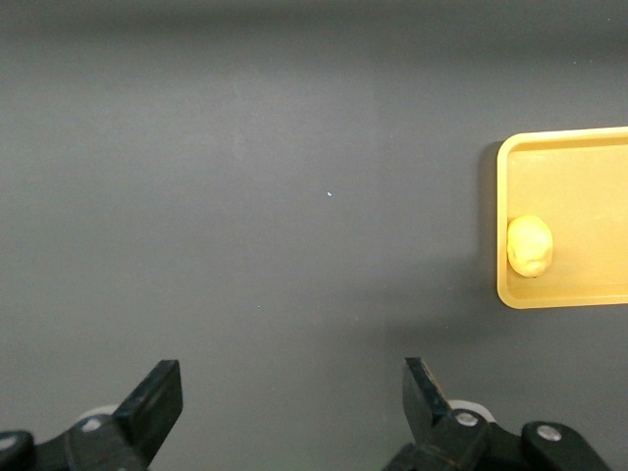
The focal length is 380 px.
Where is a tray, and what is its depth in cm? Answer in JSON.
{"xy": [565, 177], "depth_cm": 57.8}
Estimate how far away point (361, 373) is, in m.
0.631
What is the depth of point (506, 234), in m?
0.568
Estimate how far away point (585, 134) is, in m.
0.549
